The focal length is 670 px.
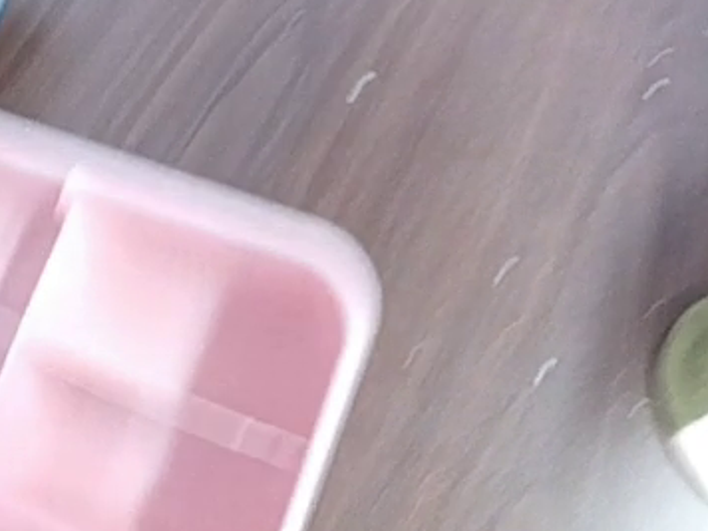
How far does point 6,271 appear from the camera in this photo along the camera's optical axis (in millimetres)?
290

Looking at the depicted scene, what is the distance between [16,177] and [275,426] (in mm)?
154

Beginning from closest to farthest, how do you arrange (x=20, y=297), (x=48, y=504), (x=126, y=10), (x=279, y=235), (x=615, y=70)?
(x=279, y=235), (x=48, y=504), (x=20, y=297), (x=615, y=70), (x=126, y=10)

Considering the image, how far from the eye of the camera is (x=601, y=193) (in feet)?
0.968

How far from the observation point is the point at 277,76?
12.59 inches

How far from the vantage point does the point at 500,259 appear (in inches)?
11.33

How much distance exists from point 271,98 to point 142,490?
189mm

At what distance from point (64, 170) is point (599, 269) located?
22.9 cm

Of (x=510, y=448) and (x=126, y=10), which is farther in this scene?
(x=126, y=10)

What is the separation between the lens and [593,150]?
301 mm

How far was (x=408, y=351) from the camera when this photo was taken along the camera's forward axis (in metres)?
0.278

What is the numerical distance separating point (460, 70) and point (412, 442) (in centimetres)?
17.8

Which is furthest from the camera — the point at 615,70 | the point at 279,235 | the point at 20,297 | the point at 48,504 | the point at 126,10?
the point at 126,10

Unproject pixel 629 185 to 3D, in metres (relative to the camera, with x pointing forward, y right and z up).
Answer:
(0.296, 0.130, 0.037)

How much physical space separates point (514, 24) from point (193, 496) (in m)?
0.272

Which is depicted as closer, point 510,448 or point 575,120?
point 510,448

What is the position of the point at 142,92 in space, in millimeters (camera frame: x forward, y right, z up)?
(321, -108, 86)

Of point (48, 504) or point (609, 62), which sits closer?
point (48, 504)

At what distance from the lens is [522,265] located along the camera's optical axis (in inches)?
11.28

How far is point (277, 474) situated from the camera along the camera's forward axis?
0.863ft

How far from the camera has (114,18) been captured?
1.105ft

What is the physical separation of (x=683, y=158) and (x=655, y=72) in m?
0.051

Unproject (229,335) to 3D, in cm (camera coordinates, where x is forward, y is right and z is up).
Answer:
(27.8, -5.2, -2.9)
